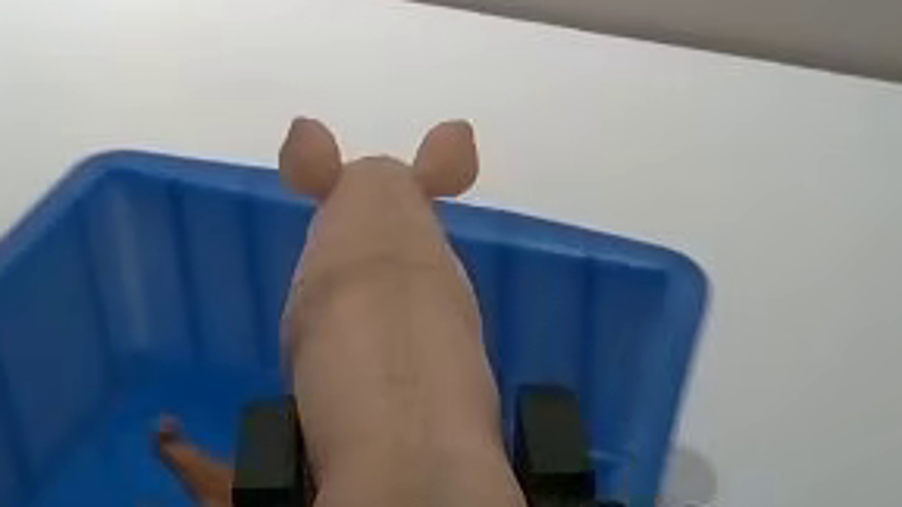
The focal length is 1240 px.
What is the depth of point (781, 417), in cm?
36.4
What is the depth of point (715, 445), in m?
0.356
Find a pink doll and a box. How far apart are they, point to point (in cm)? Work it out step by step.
Pink doll: at (396, 367), depth ≈ 15.5 cm
Box: at (129, 214), depth ≈ 36.1 cm
Difference across the image ≈ 7.4 cm
Depth difference = 36.1 - 15.5 = 20.6 cm
Distance = √(difference across the image² + depth difference²) = √(7.4² + 20.6²) = 21.9 cm
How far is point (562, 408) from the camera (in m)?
0.158
